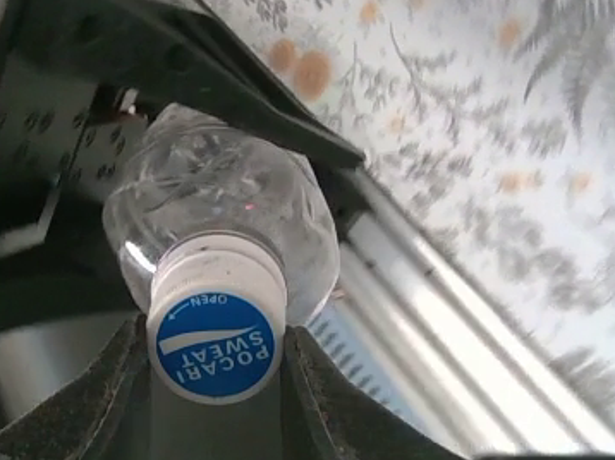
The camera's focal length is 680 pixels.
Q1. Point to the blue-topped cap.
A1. column 213, row 337

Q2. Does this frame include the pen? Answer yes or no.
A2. No.

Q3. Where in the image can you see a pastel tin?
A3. Not in frame.

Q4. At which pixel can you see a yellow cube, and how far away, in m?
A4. No yellow cube visible.

